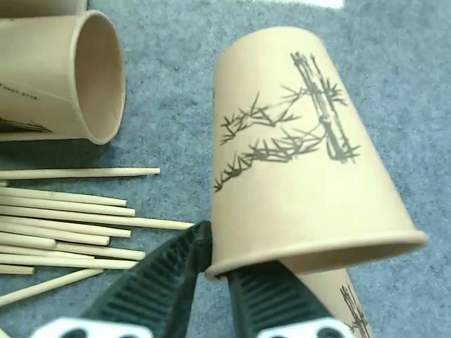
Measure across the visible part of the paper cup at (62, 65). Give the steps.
Actual size ≈ 6.1 cm
Endpoints: (62, 16), (62, 134)
Apparent size = 134 - 16 = 118 px
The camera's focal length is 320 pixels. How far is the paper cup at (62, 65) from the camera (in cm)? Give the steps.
Depth = focal length * actual size / apparent size = 320 * 6.1 / 118 = 16.5 cm
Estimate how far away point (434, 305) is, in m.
0.237
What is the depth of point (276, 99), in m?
0.110
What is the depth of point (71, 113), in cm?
15.9
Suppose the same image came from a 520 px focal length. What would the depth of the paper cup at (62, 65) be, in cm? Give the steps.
Depth = focal length * actual size / apparent size = 520 * 6.1 / 118 = 26.9 cm
